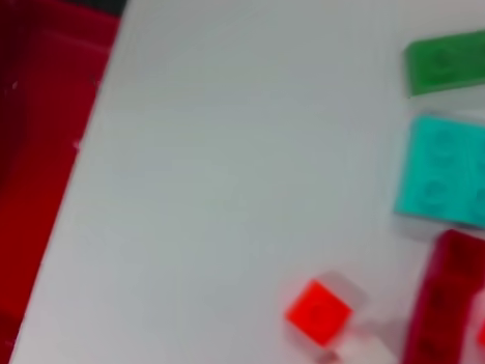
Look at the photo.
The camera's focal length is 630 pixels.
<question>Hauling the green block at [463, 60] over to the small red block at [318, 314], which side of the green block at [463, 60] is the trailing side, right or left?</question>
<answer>right</answer>
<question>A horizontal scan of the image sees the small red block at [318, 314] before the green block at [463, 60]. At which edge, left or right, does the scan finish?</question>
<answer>right</answer>
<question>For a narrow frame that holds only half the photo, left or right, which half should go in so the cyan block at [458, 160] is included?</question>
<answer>right</answer>
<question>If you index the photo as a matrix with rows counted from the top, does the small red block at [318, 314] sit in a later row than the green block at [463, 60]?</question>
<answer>yes</answer>
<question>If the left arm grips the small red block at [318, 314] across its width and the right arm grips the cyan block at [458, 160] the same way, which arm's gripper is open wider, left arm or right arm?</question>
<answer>right arm</answer>
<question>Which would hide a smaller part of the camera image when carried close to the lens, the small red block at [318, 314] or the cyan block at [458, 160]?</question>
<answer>the small red block</answer>
